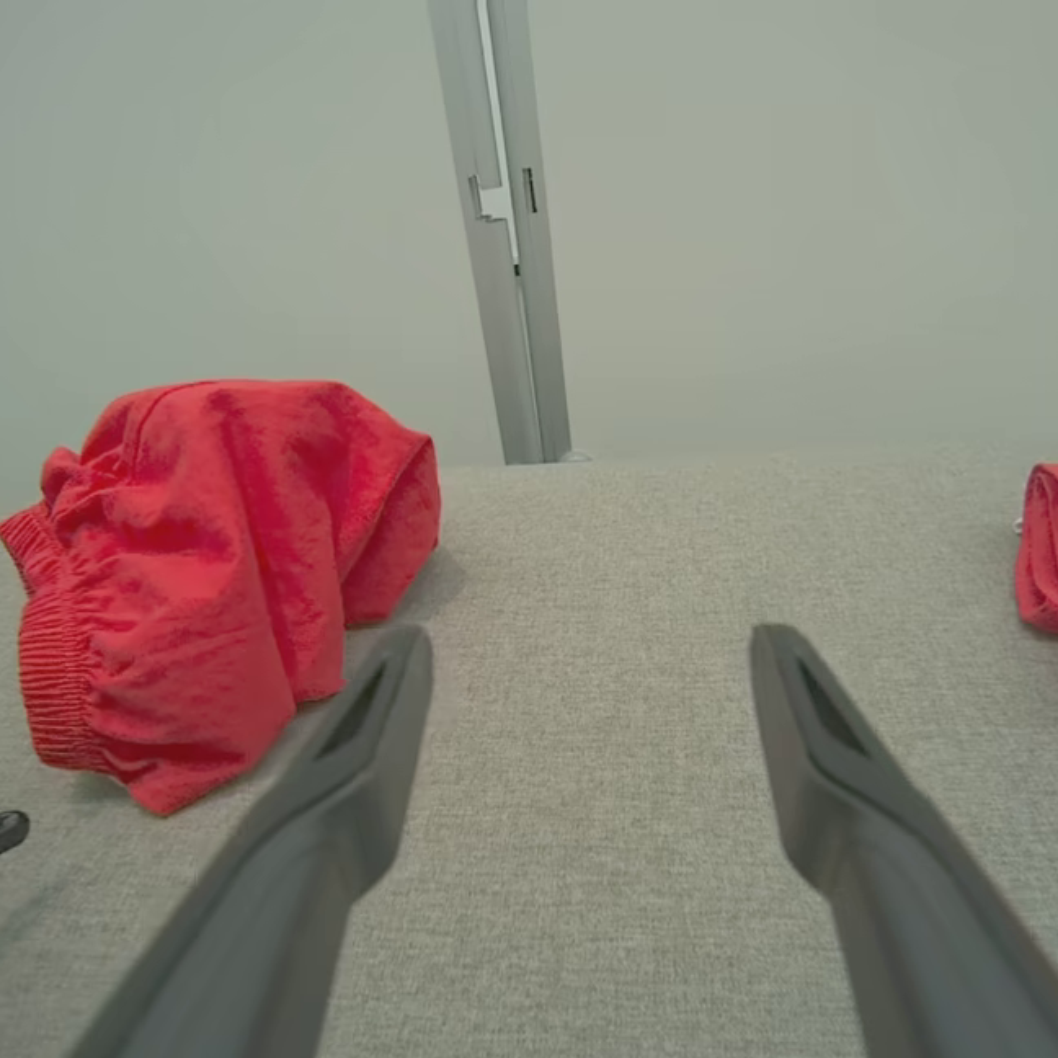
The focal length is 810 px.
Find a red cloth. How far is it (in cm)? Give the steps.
Location: (231, 528)
Edges: (63, 766), (319, 383)
Apparent size = sqrt((319 - 63)**2 + (766 - 383)**2) = 461 px
Actual size ~ 15.6 cm
Distance = focal length * actual size / apparent size = 810 * 15.6 / 461 = 27.4 cm
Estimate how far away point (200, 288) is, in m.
0.77
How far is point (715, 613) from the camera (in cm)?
32.4
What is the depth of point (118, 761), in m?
0.26
